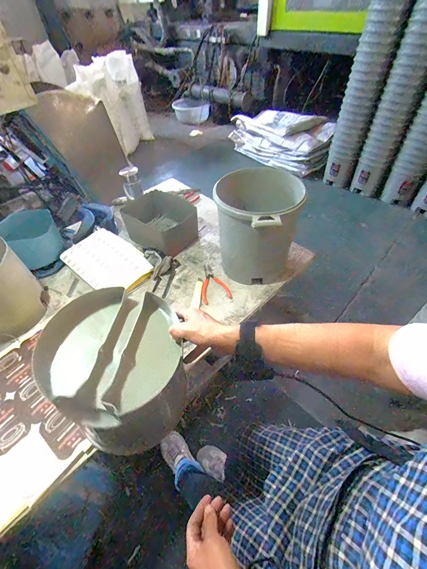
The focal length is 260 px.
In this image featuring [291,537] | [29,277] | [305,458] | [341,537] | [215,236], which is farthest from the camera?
[215,236]

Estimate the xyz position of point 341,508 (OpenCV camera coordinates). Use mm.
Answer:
(171, 301, 354)

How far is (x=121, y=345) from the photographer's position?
0.42 m

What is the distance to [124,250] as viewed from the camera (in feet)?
3.02

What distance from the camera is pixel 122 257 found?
90.2cm

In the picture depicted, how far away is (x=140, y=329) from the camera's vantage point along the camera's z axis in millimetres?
438

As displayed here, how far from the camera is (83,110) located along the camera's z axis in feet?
5.30

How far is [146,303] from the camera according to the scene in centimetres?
45.7

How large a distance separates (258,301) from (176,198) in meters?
0.49

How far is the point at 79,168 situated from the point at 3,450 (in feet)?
5.77

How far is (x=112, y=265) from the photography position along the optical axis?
2.903ft

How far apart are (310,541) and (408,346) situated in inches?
11.98

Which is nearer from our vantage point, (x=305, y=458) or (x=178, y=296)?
(x=305, y=458)

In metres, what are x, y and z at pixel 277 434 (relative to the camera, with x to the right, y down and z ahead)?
(0.141, 0.330, 0.580)

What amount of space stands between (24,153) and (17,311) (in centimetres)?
148.9

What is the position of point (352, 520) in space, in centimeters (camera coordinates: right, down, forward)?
(17.5, 29.7, 33.1)

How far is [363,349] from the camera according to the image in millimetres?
302

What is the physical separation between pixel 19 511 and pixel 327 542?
51.7 centimetres

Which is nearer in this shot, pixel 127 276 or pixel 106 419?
pixel 106 419

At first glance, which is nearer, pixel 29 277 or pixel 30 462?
pixel 30 462

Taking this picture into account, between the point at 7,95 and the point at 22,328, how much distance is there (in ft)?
3.62

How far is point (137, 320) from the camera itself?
43.8 cm

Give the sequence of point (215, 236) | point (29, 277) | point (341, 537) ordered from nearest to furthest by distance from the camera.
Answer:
point (341, 537) < point (29, 277) < point (215, 236)
